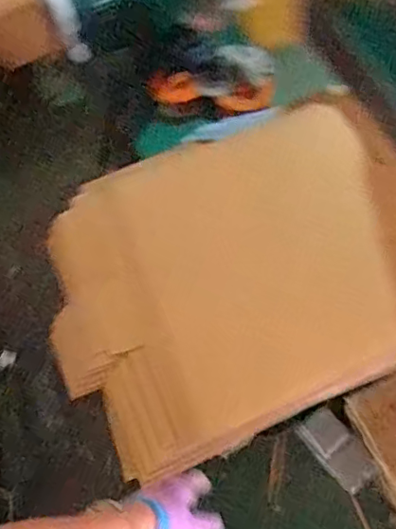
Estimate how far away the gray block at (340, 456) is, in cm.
118.2
